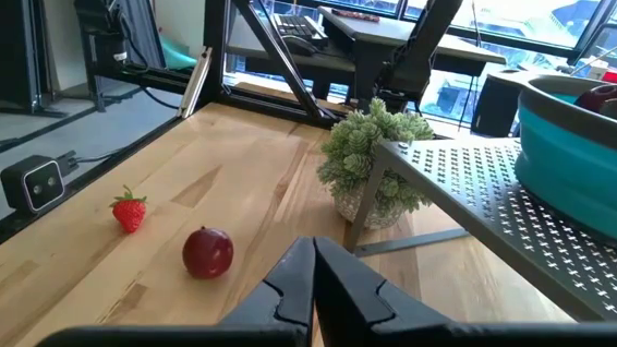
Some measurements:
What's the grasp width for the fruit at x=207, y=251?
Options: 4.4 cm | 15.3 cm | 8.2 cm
4.4 cm
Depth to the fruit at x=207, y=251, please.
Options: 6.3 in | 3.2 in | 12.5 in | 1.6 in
12.5 in
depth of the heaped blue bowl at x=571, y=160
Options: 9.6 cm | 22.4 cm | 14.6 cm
22.4 cm
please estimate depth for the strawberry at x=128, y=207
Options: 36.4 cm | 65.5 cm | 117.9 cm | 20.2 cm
36.4 cm
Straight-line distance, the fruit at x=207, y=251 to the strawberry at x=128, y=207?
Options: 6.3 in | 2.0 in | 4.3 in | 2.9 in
4.3 in
